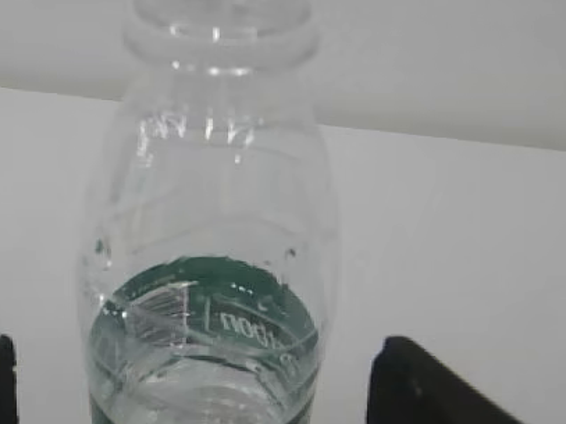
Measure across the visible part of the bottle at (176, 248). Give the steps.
Real span ≈ 12.2 cm
Endpoints: (81, 248), (337, 248)
Span in pixels = 337 - 81 = 256 px
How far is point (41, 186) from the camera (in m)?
0.36
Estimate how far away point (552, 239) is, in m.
0.34
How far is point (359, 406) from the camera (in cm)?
25.3
